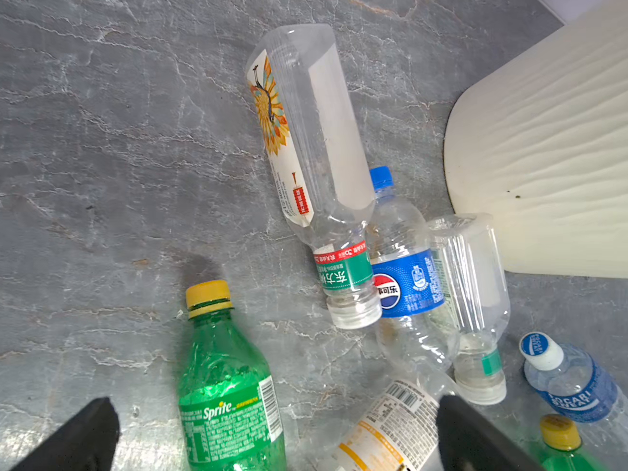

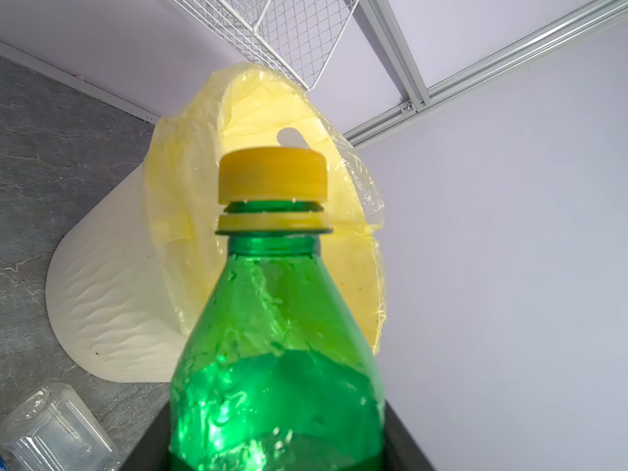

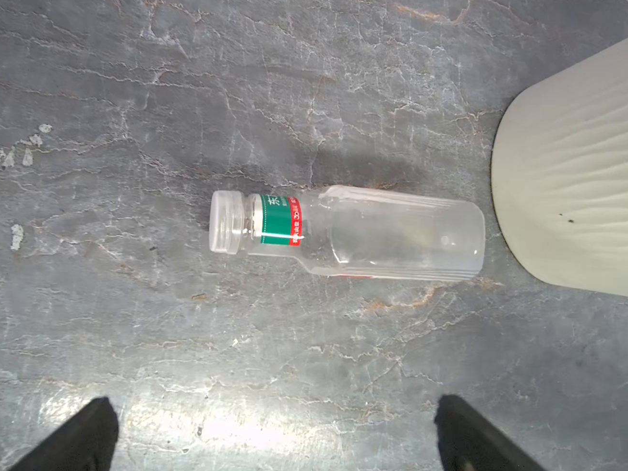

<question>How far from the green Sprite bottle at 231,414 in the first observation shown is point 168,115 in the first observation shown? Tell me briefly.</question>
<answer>That's roughly 7.8 in.</answer>
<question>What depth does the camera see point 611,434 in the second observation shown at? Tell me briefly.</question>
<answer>23.2 in from the camera.</answer>
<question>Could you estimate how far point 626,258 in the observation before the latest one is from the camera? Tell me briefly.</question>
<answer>It's 23.6 in away.</answer>
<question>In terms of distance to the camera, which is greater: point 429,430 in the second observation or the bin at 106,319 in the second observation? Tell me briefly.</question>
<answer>Point 429,430 in the second observation is farther.</answer>
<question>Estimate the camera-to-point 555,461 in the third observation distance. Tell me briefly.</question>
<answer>16.3 in or so.</answer>
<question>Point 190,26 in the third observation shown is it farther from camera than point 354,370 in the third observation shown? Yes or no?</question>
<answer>no</answer>
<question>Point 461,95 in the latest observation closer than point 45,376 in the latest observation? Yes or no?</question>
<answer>no</answer>
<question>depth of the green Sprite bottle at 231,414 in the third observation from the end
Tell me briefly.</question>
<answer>Roughly 7.1 in from the viewpoint.</answer>
